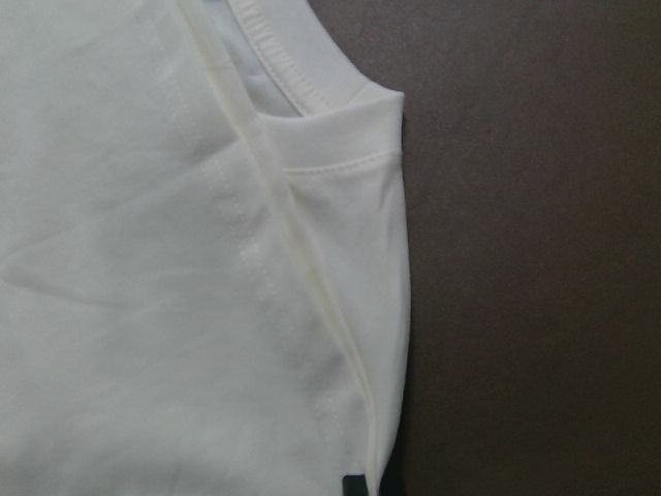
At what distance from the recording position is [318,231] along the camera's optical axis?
0.175 meters

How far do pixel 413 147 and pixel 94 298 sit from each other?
0.443ft

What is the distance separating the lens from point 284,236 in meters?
0.177

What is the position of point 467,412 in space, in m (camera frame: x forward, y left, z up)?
(0.160, -0.045, -0.056)

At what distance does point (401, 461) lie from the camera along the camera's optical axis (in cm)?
16.1

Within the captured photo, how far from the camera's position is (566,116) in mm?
171

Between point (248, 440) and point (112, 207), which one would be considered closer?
point (248, 440)

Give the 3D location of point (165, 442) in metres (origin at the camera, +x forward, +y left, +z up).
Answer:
(0.171, 0.059, -0.070)

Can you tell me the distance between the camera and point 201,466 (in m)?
0.168

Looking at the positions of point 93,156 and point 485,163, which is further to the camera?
point 93,156

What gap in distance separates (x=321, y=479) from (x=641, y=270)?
0.129m

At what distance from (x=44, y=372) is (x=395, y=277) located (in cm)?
13.8

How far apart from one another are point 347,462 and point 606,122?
149 mm

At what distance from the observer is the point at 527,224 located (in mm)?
166

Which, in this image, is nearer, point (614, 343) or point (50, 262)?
point (614, 343)

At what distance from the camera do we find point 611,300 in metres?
0.158

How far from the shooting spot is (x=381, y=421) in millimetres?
160

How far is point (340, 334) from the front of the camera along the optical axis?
0.168 metres

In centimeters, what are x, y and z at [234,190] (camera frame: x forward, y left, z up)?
(18.2, 3.7, 2.1)

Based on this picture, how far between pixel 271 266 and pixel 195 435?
0.066m

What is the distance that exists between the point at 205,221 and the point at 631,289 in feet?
0.498
